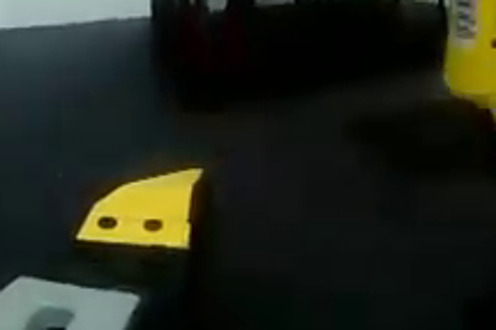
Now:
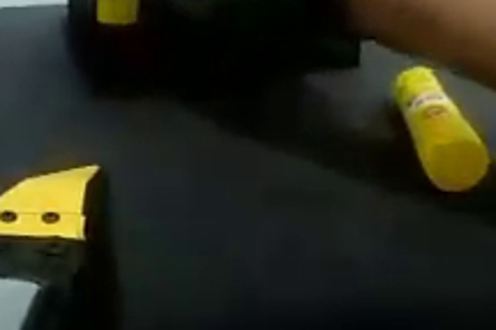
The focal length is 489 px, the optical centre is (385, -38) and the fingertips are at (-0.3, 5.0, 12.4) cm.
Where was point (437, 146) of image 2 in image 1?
out of view
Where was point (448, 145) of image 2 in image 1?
out of view
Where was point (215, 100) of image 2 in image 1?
[302, 105]
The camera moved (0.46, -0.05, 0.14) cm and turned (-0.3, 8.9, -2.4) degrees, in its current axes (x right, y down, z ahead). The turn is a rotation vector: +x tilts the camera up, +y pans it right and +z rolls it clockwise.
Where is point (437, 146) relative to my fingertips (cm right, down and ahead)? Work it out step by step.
Match in image 1: out of view, so can't triangulate
Depth: about 20.5 cm
Right of the camera: about 2.3 cm
Down from the camera: about 8.1 cm
From the fingertips = (right, down, depth) - fingertips = (2.3, 8.1, 20.5) - (-0.3, 5.0, 12.4) = (2.6, 3.1, 8.1) cm
Between the fingers? no
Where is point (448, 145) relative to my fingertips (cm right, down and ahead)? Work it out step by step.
Match in image 1: out of view, so can't triangulate
Depth: about 20.4 cm
Right of the camera: about 2.8 cm
Down from the camera: about 8.0 cm
From the fingertips = (right, down, depth) - fingertips = (2.8, 8.0, 20.4) - (-0.3, 5.0, 12.4) = (3.1, 3.0, 8.0) cm
Between the fingers? no
